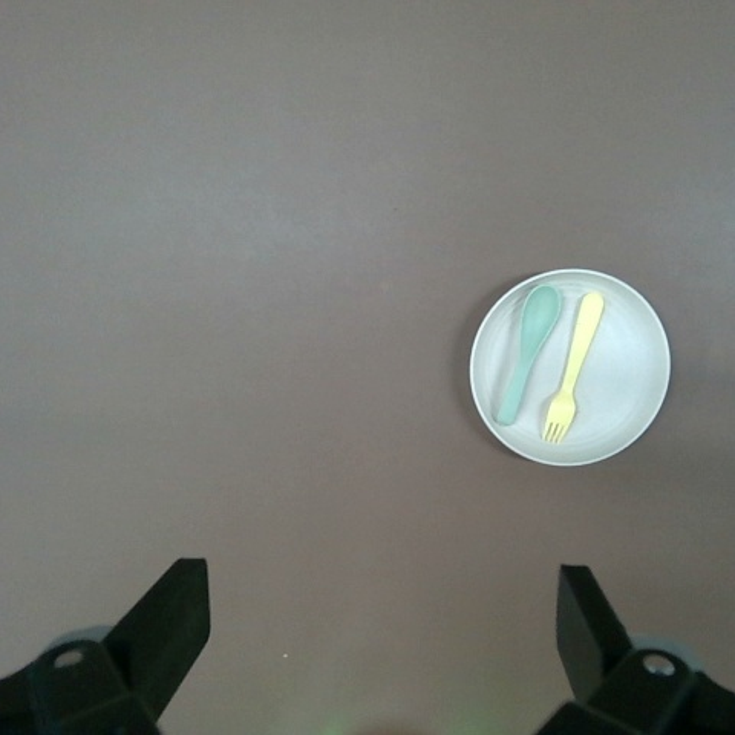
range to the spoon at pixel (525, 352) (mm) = 608
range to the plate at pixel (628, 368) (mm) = 614
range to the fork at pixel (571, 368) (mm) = 612
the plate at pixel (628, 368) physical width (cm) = 20.6
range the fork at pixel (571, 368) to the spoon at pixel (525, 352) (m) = 0.051
